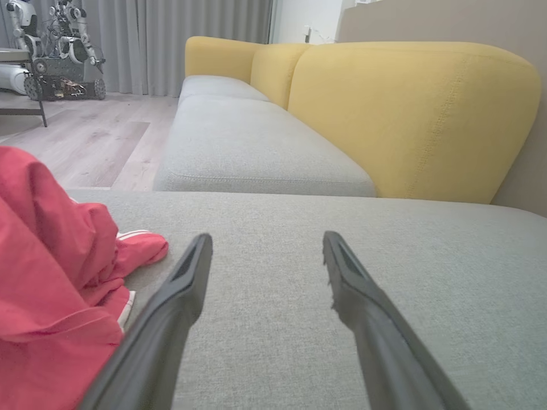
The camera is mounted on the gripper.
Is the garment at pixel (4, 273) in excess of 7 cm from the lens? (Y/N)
Y
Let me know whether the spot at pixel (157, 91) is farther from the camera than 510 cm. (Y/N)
N
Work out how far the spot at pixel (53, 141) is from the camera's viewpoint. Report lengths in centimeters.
157.9 cm
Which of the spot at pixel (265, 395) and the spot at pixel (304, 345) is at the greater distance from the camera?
The spot at pixel (304, 345)
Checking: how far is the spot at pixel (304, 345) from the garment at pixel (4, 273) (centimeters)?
20.2 cm
